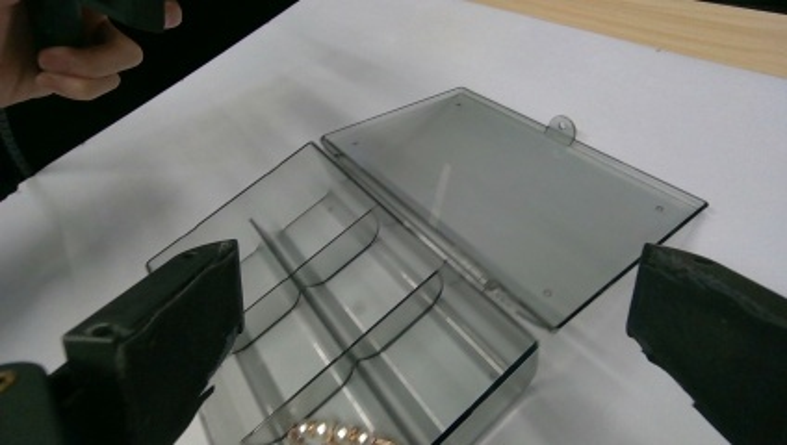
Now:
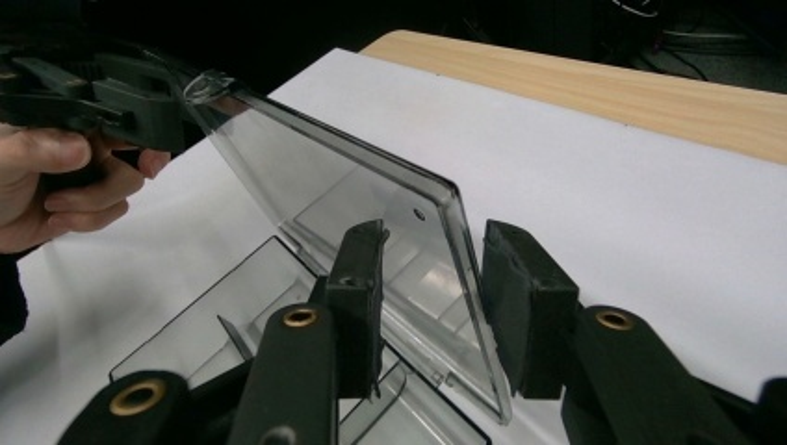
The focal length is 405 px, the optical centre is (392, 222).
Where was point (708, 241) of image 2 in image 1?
[744, 163]
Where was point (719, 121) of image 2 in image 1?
[757, 48]
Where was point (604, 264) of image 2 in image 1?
[635, 185]
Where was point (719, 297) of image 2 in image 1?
[754, 216]
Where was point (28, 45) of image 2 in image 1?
out of view
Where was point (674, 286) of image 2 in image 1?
[708, 206]
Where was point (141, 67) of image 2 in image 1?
out of view
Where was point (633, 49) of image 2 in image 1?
out of view
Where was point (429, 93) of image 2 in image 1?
[448, 18]
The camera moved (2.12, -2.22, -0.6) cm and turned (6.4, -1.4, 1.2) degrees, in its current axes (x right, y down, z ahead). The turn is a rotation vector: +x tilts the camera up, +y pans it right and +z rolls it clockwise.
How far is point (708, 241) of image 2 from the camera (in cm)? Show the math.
Same point in image 1: (744, 163)
Lens distortion: small
With the camera's turn undone = (744, 163) rotated by (-6.4, 1.4, -1.2) degrees = (757, 200)
Shift in x = 757 - 708 = 49 px
Pixels from centre = 757 - 392 = 365 px
Depth = (focal length * move right - pixels from centre * move ahead) / shift = (405 * 2.12 - 365 * (-0.6)) / 49 = (858.6 - (-219)) / 49 = 1077.6 / 49 = 22.0 cm
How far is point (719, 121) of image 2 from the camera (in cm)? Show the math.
Same point in image 1: (757, 48)
Lens distortion: small
With the camera's turn undone = (757, 48) rotated by (-6.4, 1.4, -1.2) degrees = (756, 89)
Shift in x = 756 - 719 = 37 px
Pixels from centre = 756 - 392 = 364 px
Depth = (focal length * move right - pixels from centre * move ahead) / shift = (405 * 2.12 - 364 * (-0.6)) / 37 = (858.6 - (-218.4)) / 37 = 1077 / 37 = 29.1 cm
